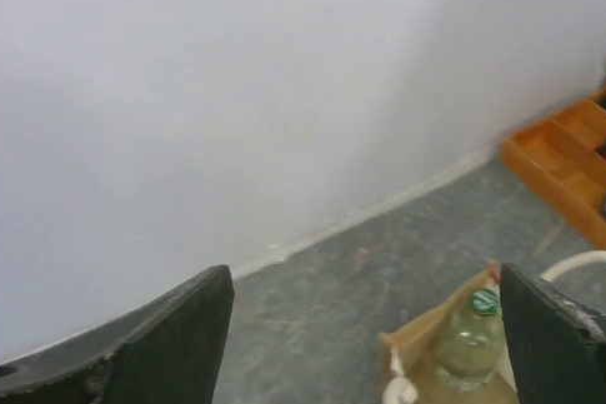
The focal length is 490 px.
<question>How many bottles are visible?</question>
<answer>There is one bottle.</answer>
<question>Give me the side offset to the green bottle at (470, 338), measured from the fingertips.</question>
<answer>The side offset from the fingertips to the green bottle at (470, 338) works out to 9.3 centimeters right.</answer>
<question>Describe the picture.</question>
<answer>Two dark gripper fingers reach over a grey surface beside a pale wall, with a clear greenish bottle in an open box and an orange-brown wooden tray with compartments at the right.</answer>
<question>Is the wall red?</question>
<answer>No, the wall is white.</answer>
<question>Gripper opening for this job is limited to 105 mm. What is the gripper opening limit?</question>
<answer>105 mm.</answer>
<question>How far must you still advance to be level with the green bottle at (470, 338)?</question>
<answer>The along-axis distance from the fingertips to the green bottle at (470, 338) works out to 11.3 centimeters.</answer>
